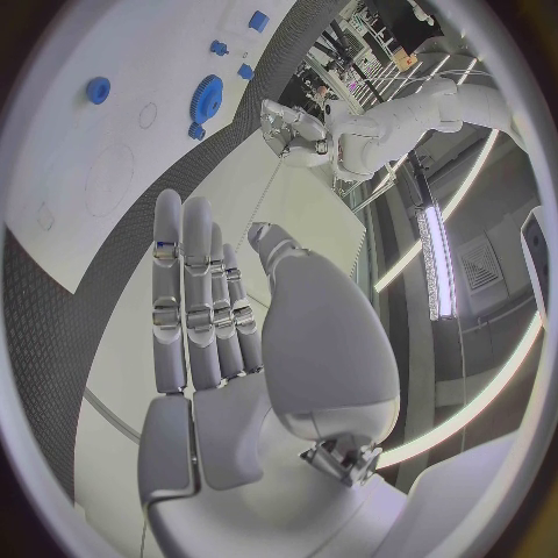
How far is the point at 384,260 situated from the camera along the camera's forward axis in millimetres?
2051

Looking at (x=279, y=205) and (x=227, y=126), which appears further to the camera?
(x=279, y=205)

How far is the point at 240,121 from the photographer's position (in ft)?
1.130

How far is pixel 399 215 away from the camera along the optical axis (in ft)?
6.393

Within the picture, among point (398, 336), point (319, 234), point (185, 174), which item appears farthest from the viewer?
point (398, 336)

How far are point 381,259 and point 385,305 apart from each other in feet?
1.839

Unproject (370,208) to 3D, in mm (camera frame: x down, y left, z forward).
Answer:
(-967, -1682, 2299)

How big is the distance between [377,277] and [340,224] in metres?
1.306

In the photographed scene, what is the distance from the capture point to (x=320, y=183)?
107.9 centimetres

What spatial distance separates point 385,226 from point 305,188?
1964 millimetres

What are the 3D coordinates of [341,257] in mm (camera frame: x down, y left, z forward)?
(-141, -575, 1245)

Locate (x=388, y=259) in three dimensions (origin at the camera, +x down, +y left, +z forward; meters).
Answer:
(-0.225, -1.758, 1.986)

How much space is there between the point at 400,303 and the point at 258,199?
6.957ft

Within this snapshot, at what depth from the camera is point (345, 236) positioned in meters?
1.215

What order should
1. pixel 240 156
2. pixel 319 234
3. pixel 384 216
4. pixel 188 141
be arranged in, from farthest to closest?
pixel 384 216, pixel 319 234, pixel 240 156, pixel 188 141

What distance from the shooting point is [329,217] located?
1153mm

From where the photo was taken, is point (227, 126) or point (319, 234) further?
point (319, 234)

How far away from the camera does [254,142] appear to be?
906 millimetres

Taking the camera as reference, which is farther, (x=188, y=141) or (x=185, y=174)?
(x=185, y=174)

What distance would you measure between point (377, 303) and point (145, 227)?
2451 millimetres

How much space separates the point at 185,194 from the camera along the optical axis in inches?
12.34

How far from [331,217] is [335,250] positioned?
8.50 inches

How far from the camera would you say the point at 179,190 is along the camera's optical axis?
0.270 m
